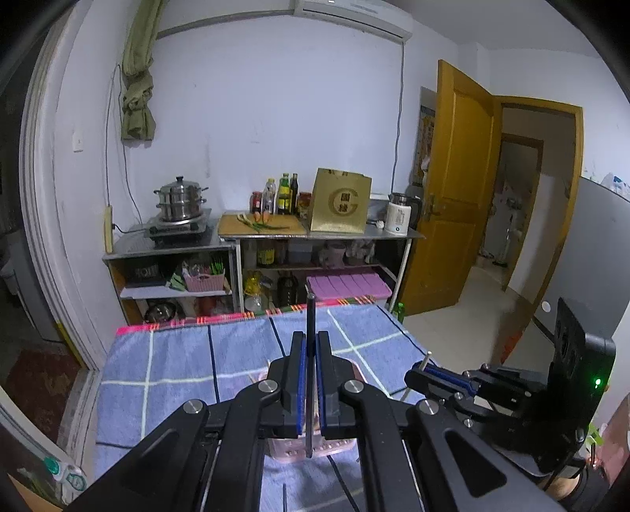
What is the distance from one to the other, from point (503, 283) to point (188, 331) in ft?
11.88

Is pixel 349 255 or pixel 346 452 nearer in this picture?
pixel 346 452

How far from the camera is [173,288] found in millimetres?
1169

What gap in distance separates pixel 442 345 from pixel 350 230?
110.3 cm

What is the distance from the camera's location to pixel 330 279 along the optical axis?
5.272 feet

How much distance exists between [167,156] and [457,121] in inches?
74.12

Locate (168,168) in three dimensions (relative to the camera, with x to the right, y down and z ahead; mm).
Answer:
(-906, -673, 1219)

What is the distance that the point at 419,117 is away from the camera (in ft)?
4.70

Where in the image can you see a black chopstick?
(310, 315)

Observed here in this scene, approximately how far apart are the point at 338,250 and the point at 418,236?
0.56m

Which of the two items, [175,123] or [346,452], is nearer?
[346,452]

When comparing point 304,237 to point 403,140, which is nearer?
point 304,237

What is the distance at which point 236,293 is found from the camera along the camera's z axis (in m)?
1.28

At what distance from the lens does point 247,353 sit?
1.695 ft

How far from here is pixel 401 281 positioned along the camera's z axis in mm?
1666

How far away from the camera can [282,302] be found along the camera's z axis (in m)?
1.73

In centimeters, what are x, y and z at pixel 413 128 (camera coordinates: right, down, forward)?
(77.0, -112.0, 147.2)

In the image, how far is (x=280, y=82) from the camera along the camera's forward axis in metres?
1.14
